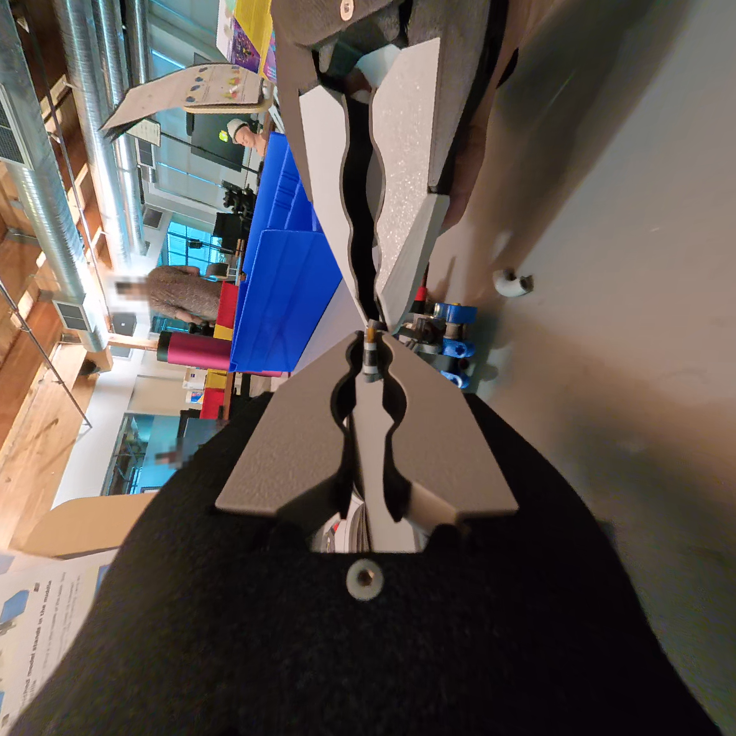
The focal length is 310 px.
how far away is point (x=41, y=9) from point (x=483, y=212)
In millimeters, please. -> The estimated distance from point (x=41, y=9) to point (x=483, y=212) is 6286 millimeters.
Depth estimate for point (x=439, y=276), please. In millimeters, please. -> Point (x=439, y=276) has a depth from the camera of 206 millimeters.
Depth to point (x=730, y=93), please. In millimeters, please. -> Point (x=730, y=93) is at a depth of 92 millimeters.
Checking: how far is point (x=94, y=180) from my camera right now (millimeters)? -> Point (x=94, y=180) is at a depth of 4703 millimeters.
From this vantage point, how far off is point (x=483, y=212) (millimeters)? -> Point (x=483, y=212) has a depth from the camera of 178 millimeters.
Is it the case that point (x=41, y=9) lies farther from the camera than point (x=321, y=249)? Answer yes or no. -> yes
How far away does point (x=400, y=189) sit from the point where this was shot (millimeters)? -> Point (x=400, y=189) appears at a camera distance of 115 millimeters.
